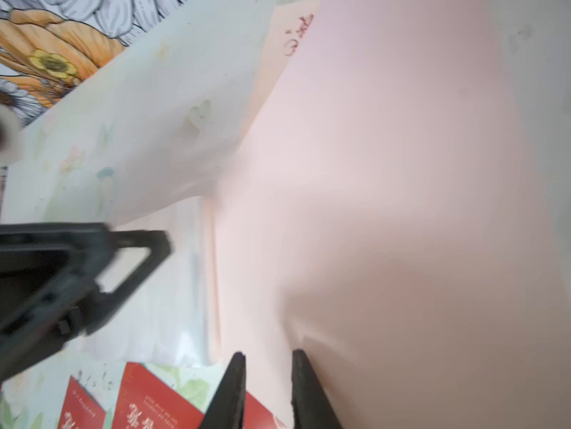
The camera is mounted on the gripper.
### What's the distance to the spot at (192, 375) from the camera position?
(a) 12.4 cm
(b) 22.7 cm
b

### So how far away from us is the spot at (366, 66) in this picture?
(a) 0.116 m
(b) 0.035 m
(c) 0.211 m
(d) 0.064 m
c

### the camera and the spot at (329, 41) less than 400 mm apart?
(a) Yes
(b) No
a

